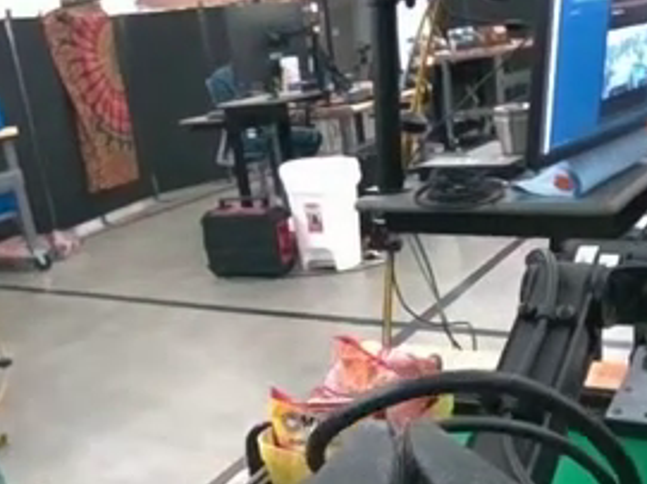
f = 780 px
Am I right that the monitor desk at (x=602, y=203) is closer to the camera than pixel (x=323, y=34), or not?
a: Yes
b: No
a
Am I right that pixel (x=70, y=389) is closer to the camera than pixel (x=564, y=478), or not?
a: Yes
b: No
b
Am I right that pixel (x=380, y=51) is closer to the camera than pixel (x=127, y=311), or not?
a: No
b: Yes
b
